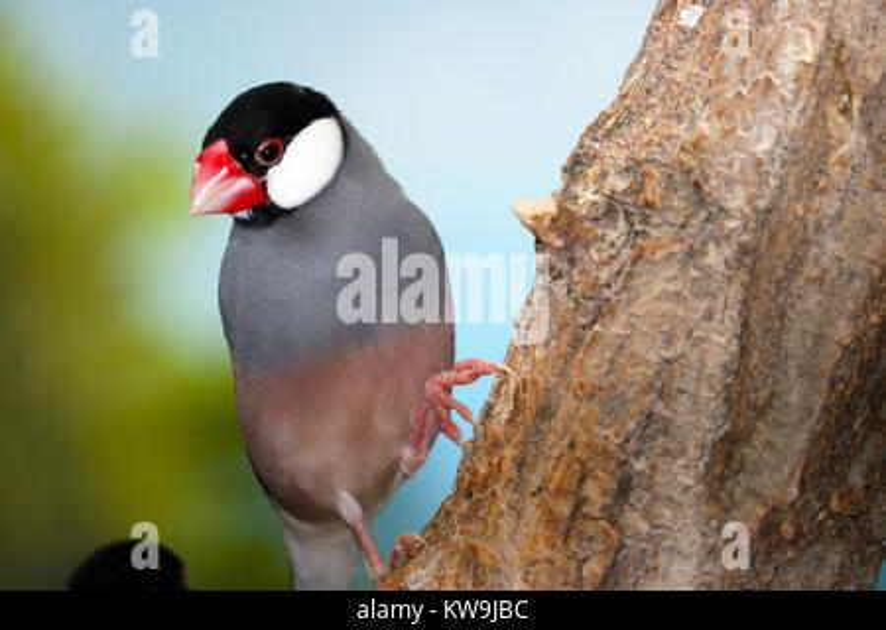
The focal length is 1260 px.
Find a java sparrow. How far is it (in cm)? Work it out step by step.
Location: (302, 331)
Endpoints: (286, 83), (373, 579)
Apparent size = √((373 - 286)² + (579 - 83)²) = 504 px
True size ≈ 11.0 cm
Depth = focal length · true size / apparent size = 1260 · 11.0 / 504 = 27.5 cm
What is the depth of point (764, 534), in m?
0.240
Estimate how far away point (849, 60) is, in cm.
23.9
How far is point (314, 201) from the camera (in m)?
0.277
